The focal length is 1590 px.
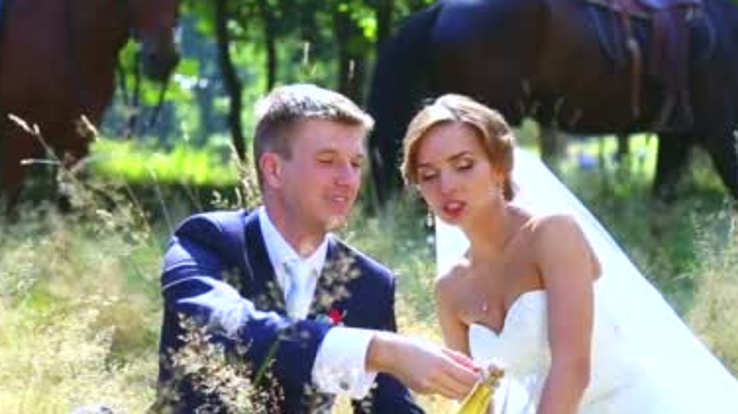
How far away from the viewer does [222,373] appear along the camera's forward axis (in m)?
2.97

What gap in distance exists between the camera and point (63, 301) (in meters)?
6.30

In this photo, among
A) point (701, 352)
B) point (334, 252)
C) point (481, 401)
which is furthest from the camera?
point (701, 352)

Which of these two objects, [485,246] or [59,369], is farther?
[485,246]

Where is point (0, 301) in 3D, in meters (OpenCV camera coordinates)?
(-1.04, 0.27, 4.50)

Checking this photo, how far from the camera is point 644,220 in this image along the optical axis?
33.5ft

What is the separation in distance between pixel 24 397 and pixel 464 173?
1.23 meters

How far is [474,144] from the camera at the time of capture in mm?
3848

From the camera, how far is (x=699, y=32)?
1102cm

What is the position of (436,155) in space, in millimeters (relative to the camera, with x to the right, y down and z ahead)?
(164, -123, 3856)

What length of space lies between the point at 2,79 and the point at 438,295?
19.9 feet

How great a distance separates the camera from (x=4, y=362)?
15.2 feet

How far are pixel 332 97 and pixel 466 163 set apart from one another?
1.37 ft

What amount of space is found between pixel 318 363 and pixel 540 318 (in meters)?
1.04

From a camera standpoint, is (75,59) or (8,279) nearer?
(8,279)

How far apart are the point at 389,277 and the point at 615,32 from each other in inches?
289

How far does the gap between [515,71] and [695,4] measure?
1.47 metres

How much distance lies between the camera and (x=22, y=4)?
32.1 feet

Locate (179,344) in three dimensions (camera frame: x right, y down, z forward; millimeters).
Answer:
(-418, 304, 3520)

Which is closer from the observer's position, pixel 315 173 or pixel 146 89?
pixel 315 173

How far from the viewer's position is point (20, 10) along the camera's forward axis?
9761 mm

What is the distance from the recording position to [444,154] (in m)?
3.85

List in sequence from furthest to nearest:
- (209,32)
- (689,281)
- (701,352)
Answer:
(209,32)
(689,281)
(701,352)
